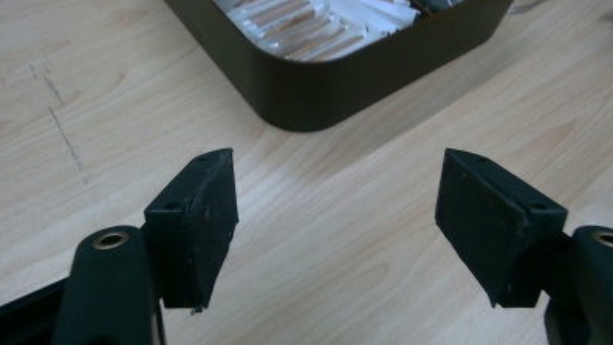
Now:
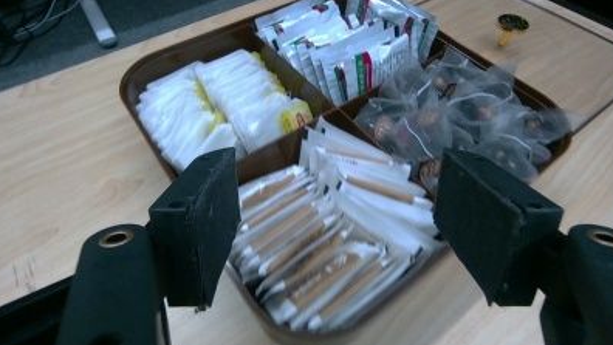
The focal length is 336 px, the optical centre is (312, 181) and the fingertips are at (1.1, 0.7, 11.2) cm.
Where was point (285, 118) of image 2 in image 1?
out of view
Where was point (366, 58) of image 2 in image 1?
out of view
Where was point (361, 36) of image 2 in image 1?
out of view
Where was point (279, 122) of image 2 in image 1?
out of view
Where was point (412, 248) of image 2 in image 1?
[390, 29]
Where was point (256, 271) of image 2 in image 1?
[254, 35]
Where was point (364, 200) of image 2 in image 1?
out of view
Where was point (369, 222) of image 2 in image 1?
[353, 11]
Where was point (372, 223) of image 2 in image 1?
[356, 12]
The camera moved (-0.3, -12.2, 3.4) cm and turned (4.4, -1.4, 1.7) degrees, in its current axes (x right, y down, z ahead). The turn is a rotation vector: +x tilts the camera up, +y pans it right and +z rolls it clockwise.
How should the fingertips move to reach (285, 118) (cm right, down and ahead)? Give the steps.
In image 1: out of view, so can't triangulate
Depth ≈ 26.9 cm
Right of the camera = (x - centre x) * depth / focal length = (285 - 312) * 26.9 / 336 = -2.2 cm
Down from the camera = (y - centre y) * depth / focal length = (118 - 181) * 26.9 / 336 = -5.0 cm
From the fingertips = (right, down, depth) - fingertips = (-2.2, -5.0, 26.9) - (1.1, 0.7, 11.2) = (-3.3, -5.7, 15.7) cm
Would closing now pinch that exact spot? no
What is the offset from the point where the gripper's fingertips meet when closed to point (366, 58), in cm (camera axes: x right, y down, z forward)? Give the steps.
In image 1: out of view, so can't triangulate
Depth ≈ 26.0 cm
Right of the camera = (x - centre x) * depth / focal length = (366 - 312) * 26.0 / 336 = 4.2 cm
Down from the camera = (y - centre y) * depth / focal length = (58 - 181) * 26.0 / 336 = -9.5 cm
From the fingertips = (right, down, depth) - fingertips = (4.2, -9.5, 26.0) - (1.1, 0.7, 11.2) = (3.1, -10.2, 14.8) cm
Would closing now pinch that exact spot? no
